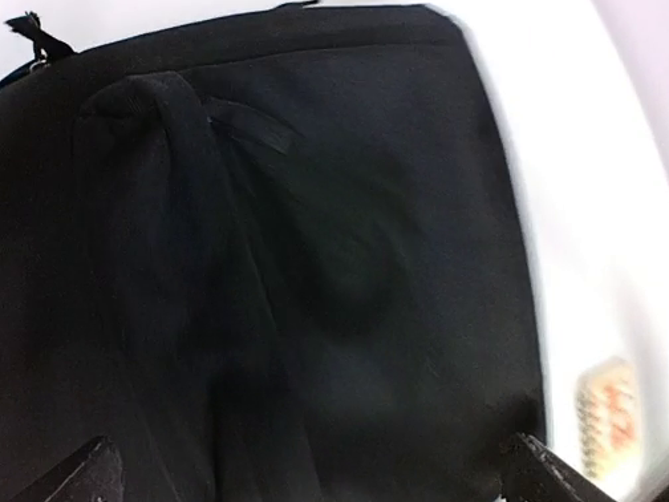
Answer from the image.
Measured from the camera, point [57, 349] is 0.144 m away.
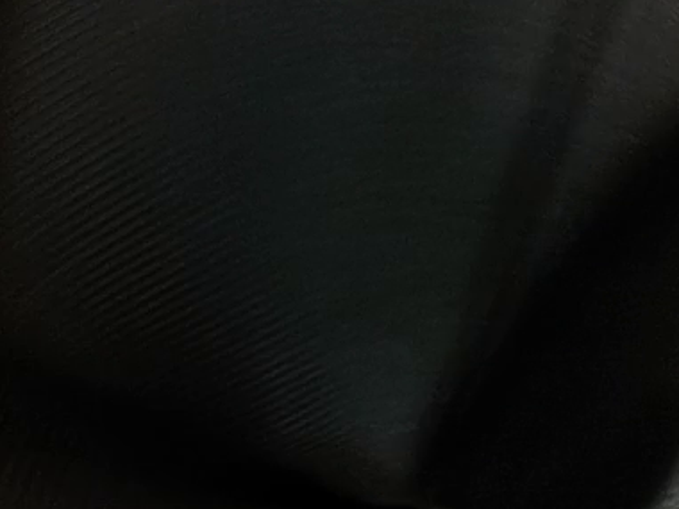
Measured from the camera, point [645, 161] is 0.097 m away.
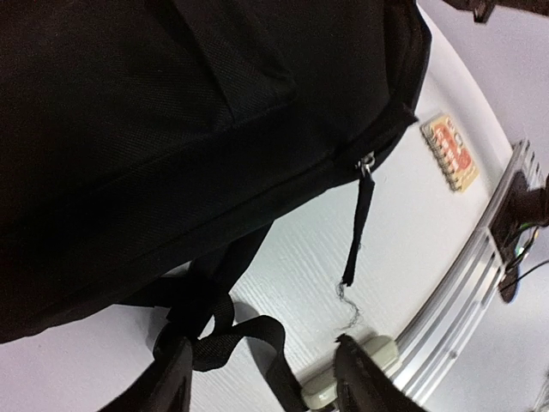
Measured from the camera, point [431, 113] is 0.365 m away.
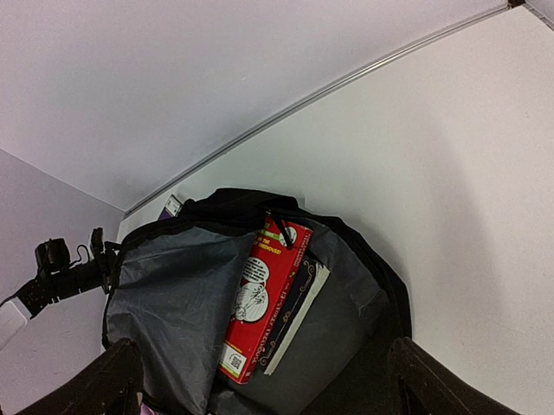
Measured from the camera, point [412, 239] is 0.299 m away.
